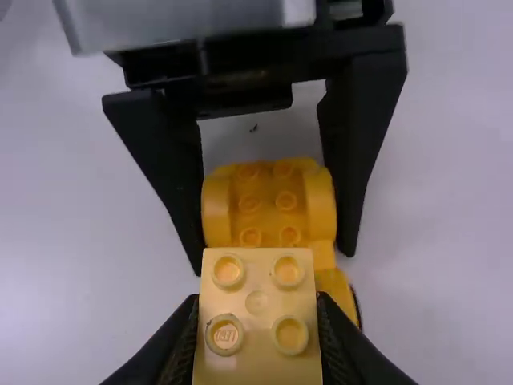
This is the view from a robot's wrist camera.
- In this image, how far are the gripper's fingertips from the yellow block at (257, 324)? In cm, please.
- It measures 1.4 cm.
